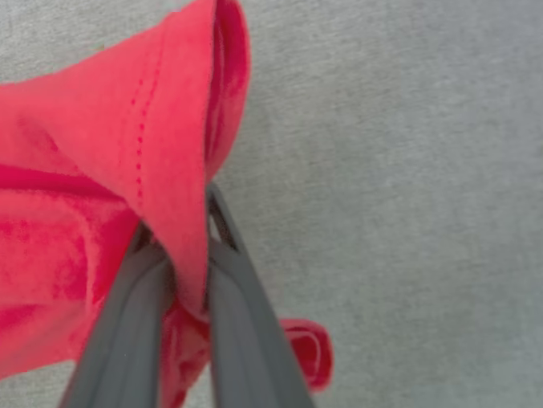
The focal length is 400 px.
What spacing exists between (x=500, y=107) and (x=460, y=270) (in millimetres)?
69

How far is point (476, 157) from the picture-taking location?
18.1 centimetres

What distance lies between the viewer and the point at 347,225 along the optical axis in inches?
6.98

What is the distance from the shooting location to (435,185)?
17.9 cm

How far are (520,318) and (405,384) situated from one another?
0.05 meters

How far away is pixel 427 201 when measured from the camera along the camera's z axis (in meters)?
0.18

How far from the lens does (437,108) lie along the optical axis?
0.18 metres

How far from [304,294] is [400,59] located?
4.27 inches

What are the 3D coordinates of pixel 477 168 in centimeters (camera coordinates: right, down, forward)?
(8.2, -1.5, 18.0)

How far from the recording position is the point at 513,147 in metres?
0.18

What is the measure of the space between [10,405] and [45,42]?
0.587 feet

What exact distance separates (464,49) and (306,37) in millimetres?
66

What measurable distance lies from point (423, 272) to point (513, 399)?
2.33 inches

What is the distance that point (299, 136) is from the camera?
17.6 cm

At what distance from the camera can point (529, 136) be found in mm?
182

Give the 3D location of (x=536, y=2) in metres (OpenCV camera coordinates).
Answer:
(0.112, -0.086, 0.184)

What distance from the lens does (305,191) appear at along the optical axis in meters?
0.18

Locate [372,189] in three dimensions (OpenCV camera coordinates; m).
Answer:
(0.041, -0.006, 0.178)
